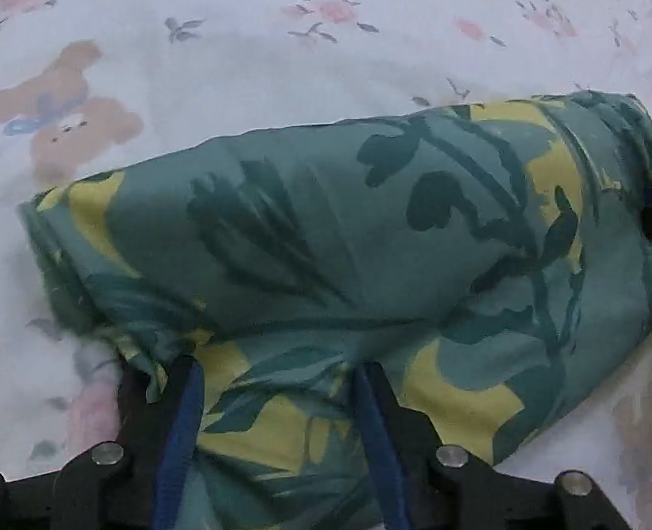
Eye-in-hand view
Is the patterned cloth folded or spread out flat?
It is folded into a bundle.

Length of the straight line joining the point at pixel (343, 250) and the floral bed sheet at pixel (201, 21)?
About 12.9 cm, straight-line.

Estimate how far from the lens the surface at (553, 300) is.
That's 13.6 cm.

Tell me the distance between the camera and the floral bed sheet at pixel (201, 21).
It's roughly 16.3 cm from the lens.

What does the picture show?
A gripper with two black and blue fingers is at a green and yellow leaf-patterned cloth lying on a pale sheet printed with flowers and teddy bears.

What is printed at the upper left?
A brown teddy bear with a blue bow is printed on the sheet there.

